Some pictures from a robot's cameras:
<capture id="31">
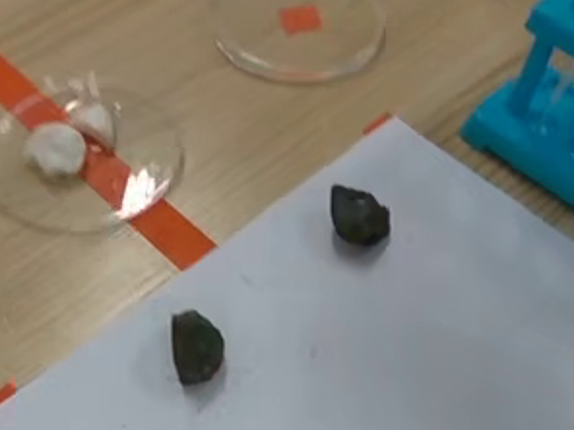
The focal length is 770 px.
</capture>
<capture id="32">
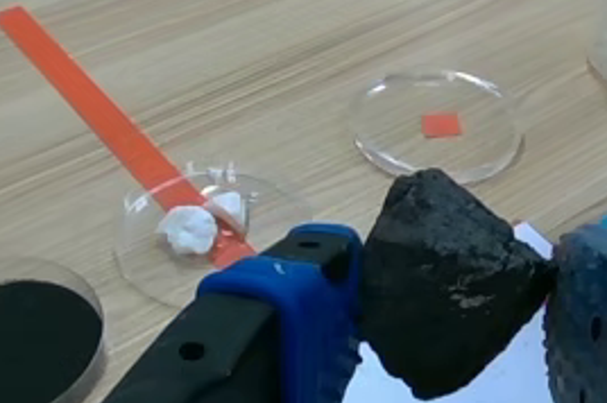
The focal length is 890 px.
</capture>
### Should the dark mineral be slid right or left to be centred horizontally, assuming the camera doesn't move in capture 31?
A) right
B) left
A)

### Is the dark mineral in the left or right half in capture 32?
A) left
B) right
B)

